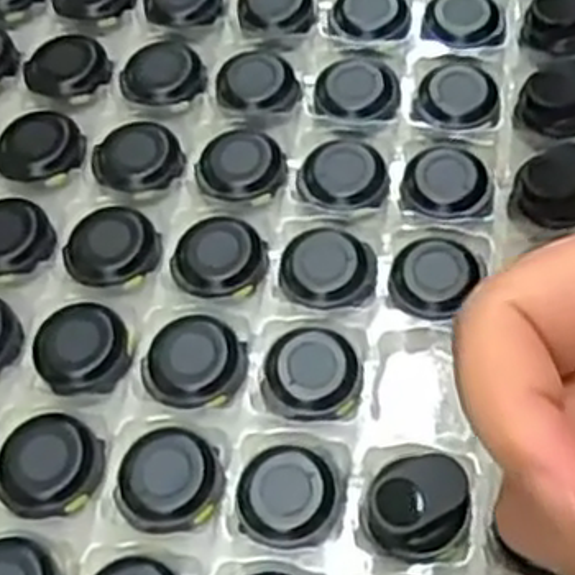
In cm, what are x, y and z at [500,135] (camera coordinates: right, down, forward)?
(7.5, -5.4, 36.1)

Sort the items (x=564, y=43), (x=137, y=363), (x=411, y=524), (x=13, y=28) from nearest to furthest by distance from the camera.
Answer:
(x=411, y=524) → (x=137, y=363) → (x=564, y=43) → (x=13, y=28)

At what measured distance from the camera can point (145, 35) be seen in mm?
398

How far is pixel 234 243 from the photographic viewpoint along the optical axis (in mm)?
341

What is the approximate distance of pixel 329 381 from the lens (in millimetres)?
318

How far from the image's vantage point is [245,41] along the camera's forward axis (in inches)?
15.30

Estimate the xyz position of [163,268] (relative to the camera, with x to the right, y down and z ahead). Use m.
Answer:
(-0.041, -0.006, 0.347)

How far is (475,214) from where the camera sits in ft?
1.133

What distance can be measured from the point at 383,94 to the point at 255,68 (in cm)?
4.9

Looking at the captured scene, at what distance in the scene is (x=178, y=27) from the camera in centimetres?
39.6

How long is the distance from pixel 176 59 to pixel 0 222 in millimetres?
87

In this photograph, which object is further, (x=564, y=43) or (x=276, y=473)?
(x=564, y=43)

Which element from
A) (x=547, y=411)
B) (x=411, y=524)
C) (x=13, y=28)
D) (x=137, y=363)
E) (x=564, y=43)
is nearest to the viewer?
(x=547, y=411)

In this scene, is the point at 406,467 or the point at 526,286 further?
the point at 406,467

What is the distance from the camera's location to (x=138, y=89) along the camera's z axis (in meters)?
0.383

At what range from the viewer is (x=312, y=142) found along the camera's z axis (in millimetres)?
368

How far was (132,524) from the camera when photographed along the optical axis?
1.006ft

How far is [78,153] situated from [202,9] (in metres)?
0.076

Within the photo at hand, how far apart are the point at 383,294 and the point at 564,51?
12.3 cm

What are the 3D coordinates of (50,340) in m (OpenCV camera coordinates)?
(-0.075, 0.017, 0.337)

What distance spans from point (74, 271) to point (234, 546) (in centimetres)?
10.7

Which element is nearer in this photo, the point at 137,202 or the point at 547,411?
the point at 547,411

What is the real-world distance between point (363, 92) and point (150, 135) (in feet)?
0.253
